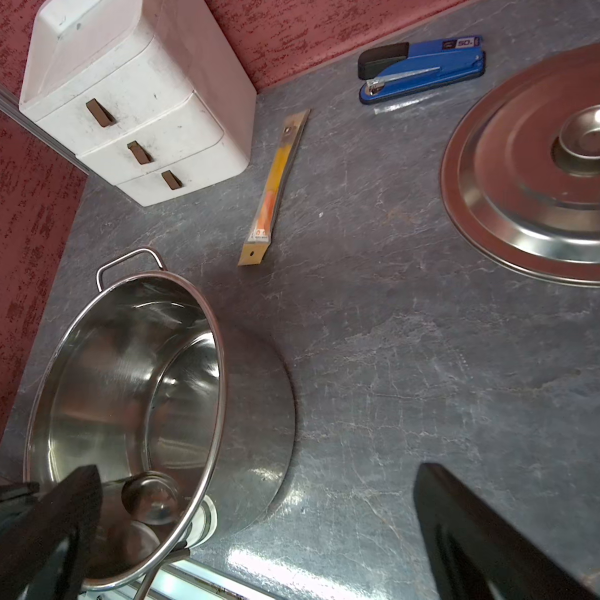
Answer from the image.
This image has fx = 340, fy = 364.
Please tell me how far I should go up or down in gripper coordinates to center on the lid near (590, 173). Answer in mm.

42 millimeters up

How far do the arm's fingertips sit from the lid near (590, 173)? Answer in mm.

423 millimeters

